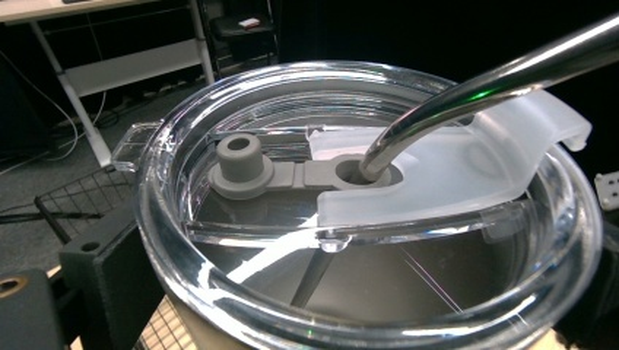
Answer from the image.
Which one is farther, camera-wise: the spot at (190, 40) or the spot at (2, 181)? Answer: The farther one is the spot at (190, 40).
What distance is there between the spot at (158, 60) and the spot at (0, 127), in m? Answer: Looks like 0.81 meters.
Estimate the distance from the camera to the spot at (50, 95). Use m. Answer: 1.65 meters from the camera.
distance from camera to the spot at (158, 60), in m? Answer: Estimated at 1.86 meters.
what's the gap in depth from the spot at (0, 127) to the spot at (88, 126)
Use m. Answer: Close to 0.26 meters.
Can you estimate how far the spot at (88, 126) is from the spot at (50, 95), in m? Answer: Straight line: 0.22 meters.
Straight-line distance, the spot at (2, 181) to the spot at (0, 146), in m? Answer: My estimate is 0.17 meters.
